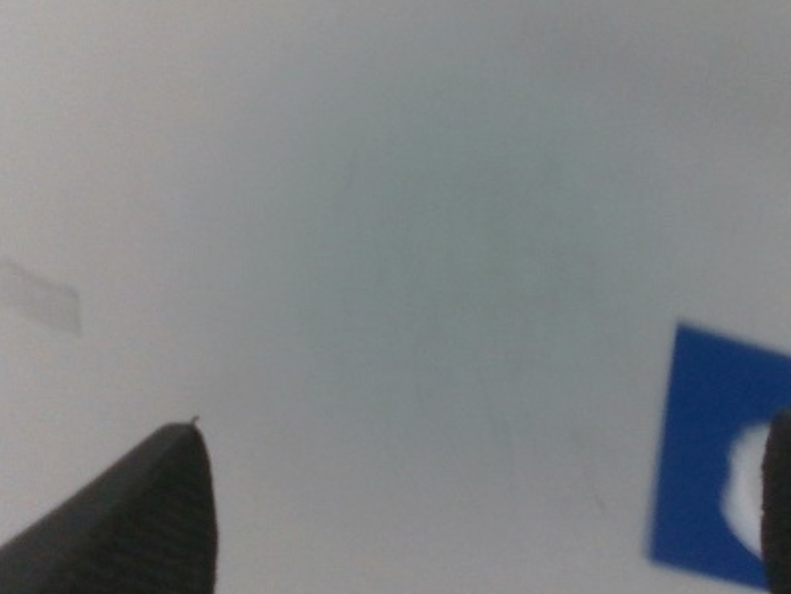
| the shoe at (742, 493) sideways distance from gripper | Right by 113mm |
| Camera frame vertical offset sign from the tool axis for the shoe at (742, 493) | Down |
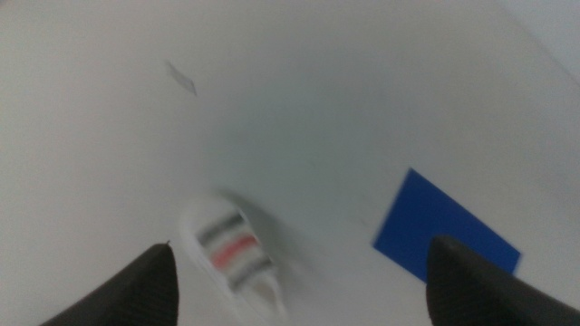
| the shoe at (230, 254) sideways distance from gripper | Left by 50mm |
